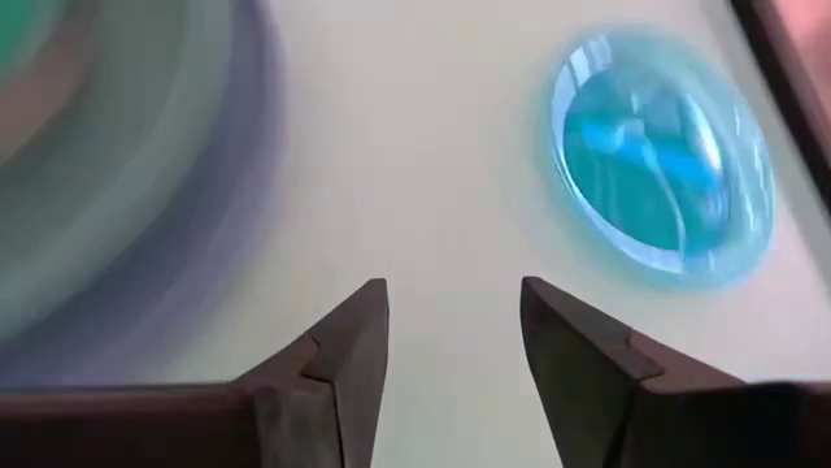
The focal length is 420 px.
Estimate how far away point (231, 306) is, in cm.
17.0
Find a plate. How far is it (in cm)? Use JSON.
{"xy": [91, 181], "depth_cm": 15.5}
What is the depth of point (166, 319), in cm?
15.4
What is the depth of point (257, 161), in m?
0.186
